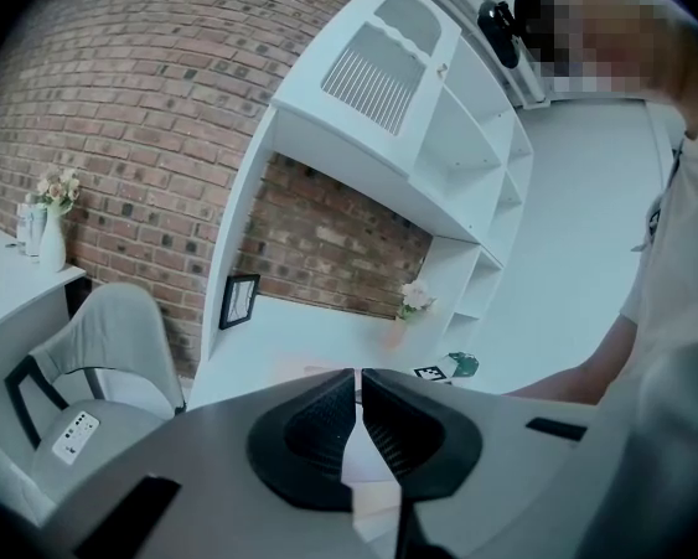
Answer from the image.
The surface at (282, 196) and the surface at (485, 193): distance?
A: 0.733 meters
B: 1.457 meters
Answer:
A: 0.733 meters
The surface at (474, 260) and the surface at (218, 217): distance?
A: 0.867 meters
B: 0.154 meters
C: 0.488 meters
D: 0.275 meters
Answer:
A: 0.867 meters
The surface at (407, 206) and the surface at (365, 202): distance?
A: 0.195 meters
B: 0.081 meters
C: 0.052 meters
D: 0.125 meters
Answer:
A: 0.195 meters
